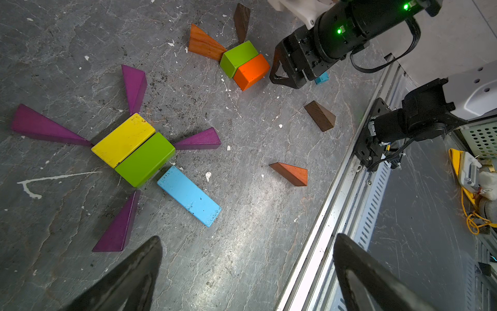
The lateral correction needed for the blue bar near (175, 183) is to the left.
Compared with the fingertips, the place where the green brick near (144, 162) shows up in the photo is higher.
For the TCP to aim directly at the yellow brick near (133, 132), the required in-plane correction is 13 cm to the left and 1 cm up.
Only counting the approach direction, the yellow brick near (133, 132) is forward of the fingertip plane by 13 cm.
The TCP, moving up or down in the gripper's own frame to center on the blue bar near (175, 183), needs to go 5 cm down.
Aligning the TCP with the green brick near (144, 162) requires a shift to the left.
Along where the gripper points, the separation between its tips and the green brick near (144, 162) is 11 cm.
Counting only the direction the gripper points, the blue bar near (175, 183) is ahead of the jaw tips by 12 cm.
